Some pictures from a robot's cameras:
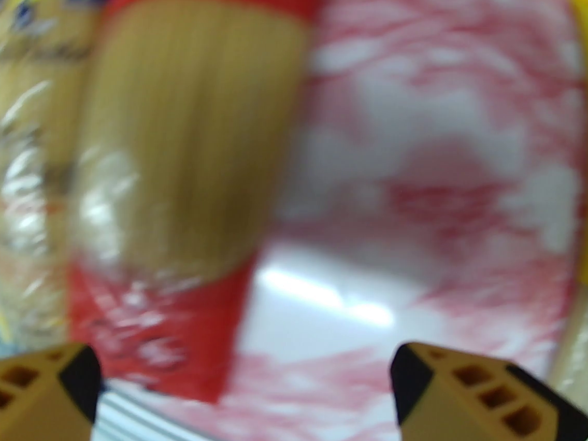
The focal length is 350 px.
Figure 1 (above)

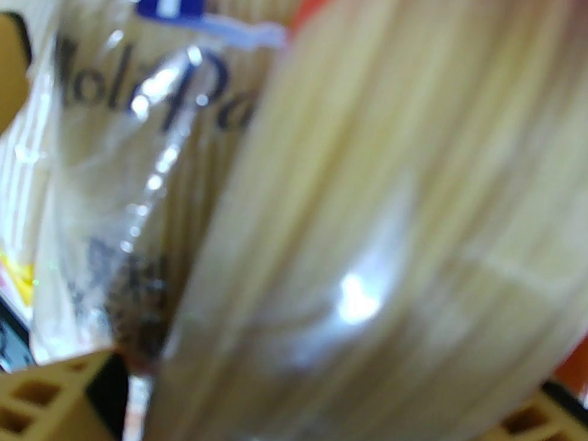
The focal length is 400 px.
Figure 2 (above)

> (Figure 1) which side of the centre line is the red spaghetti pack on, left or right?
Left
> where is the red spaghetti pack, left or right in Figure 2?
Right
